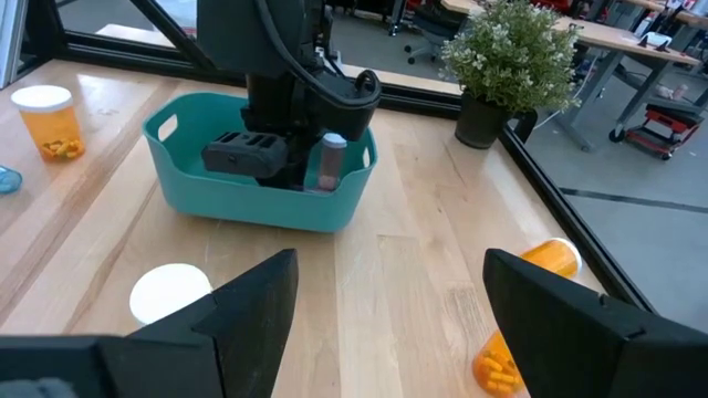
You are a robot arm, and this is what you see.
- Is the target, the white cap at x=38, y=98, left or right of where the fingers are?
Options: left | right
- left
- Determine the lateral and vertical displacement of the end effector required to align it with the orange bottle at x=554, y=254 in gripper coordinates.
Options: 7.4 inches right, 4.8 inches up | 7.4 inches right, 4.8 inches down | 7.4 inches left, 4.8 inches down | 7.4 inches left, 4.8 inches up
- 7.4 inches right, 4.8 inches down
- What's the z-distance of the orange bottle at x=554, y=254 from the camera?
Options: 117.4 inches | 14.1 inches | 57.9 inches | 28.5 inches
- 14.1 inches
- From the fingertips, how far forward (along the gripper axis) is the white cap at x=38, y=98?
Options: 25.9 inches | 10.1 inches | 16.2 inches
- 10.1 inches
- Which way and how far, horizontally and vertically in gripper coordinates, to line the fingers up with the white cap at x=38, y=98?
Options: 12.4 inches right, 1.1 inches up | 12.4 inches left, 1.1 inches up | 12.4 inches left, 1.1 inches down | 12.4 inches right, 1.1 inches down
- 12.4 inches left, 1.1 inches up
